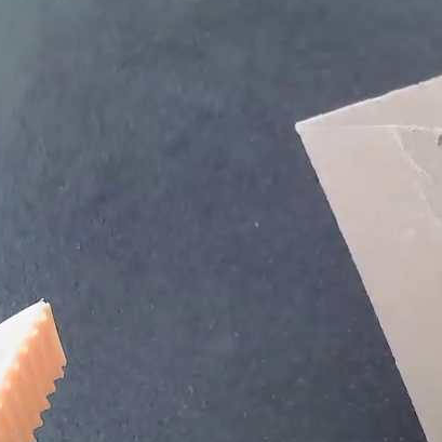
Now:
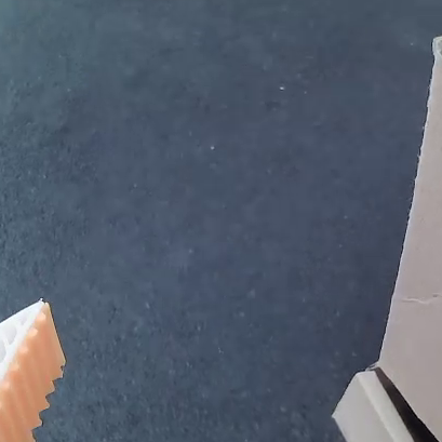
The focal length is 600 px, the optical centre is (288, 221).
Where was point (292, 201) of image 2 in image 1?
[341, 283]
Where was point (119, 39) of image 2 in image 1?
[155, 101]
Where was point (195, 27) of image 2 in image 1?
[235, 91]
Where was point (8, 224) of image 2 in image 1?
[40, 296]
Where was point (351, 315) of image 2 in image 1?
[401, 400]
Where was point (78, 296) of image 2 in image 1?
[117, 377]
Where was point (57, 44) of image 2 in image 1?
[90, 103]
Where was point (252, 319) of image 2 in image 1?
[300, 405]
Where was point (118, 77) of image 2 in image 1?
[155, 143]
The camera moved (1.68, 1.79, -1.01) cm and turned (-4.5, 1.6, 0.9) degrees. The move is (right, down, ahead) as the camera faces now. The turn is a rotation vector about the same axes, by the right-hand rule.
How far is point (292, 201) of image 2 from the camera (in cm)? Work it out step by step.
In image 1: (341, 283)
Lens distortion: small
Without the rotation = (341, 283) rotated by (4.5, -1.6, -0.9) degrees = (325, 235)
Shift in y = 235 − 201 = 34 px
Pixels from centre = 235 − 221 = 14 px
Depth = (focal length × move down − pixels from centre × move ahead) / shift = (600 × 1.79 − 14 × (-1.01)) / 34 = (1074 − (-14.14)) / 34 = 1088.14 / 34 = 32.0 cm
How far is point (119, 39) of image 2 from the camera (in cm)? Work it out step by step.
In image 1: (155, 101)
Lens distortion: too large to triangulate
Depth ≈ 38.1 cm
